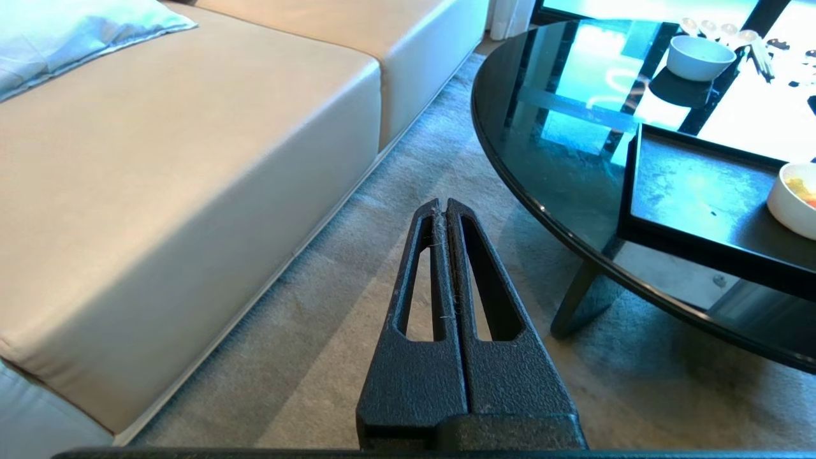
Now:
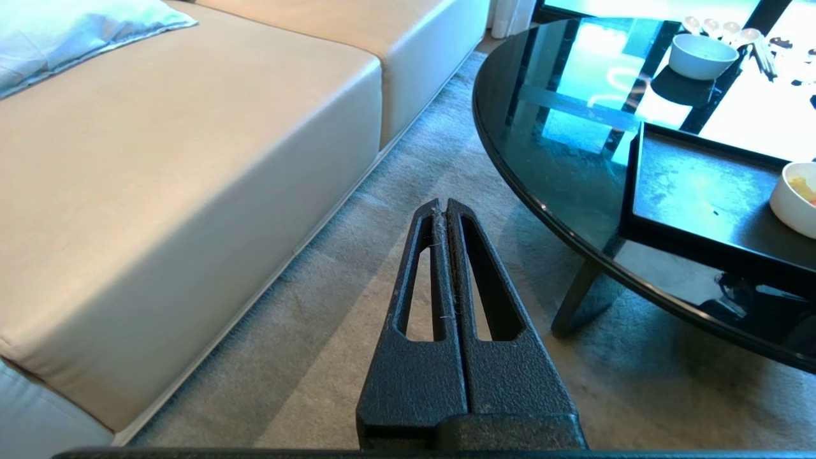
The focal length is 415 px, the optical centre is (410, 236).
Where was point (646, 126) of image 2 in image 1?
[644, 127]
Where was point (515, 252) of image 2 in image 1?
[514, 253]
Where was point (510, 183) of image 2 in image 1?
[509, 185]
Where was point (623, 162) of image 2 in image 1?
[621, 163]
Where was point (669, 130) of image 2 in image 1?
[667, 131]
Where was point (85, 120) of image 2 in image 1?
[85, 122]
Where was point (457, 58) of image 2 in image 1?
[456, 60]
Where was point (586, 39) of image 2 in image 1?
[584, 41]
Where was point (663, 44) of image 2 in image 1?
[661, 46]
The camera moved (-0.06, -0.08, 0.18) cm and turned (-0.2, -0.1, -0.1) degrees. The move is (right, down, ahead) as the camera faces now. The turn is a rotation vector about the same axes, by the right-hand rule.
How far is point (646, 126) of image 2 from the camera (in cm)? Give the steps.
In image 1: (644, 127)
Lens distortion: small
Without the rotation = (644, 127) rotated by (0.2, 0.1, 0.1) degrees = (645, 126)
Disparity in x = 645 − 646 = -1 px, too small to triangulate
Estimated depth ≈ 65.4 cm
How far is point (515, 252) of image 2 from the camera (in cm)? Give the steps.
In image 1: (514, 253)
Lens distortion: small
Without the rotation = (514, 253) rotated by (0.2, 0.1, 0.1) degrees = (515, 252)
Disparity in x = 515 − 515 = 0 px, too small to triangulate
Estimated depth ≈ 104.4 cm
